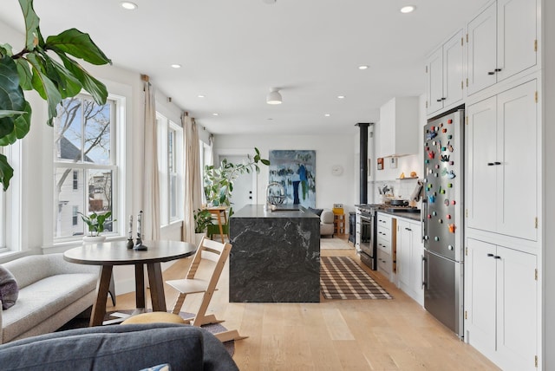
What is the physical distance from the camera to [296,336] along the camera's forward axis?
9.96 feet

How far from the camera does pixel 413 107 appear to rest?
5531 mm

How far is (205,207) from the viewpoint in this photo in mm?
8102

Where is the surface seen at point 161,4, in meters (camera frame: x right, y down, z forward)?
(-0.85, -1.33, 2.75)

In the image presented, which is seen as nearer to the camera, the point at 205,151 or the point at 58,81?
the point at 58,81

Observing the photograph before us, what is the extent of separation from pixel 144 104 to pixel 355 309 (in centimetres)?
342

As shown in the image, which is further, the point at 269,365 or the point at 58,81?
the point at 269,365

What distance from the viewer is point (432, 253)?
135 inches

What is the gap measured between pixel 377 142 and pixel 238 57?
4334mm

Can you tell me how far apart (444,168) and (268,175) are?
650cm

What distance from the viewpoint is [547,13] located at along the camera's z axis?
213 cm

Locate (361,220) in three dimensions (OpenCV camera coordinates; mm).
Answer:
(1359, 570, 6082)

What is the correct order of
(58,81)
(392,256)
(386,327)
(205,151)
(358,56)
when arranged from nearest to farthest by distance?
(58,81) < (386,327) < (358,56) < (392,256) < (205,151)

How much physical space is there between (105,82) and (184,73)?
0.87 metres

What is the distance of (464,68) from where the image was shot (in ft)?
9.82

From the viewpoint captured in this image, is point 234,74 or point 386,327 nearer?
point 386,327

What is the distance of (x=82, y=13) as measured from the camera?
2.89 meters

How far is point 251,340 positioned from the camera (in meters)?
2.96

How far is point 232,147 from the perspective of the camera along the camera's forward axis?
9.57 m

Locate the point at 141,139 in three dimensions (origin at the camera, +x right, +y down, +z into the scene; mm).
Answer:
(-1672, -571, 4613)

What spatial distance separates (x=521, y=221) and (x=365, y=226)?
3.55m

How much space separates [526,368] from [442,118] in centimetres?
196

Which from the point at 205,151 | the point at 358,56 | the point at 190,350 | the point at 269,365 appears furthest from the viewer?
the point at 205,151
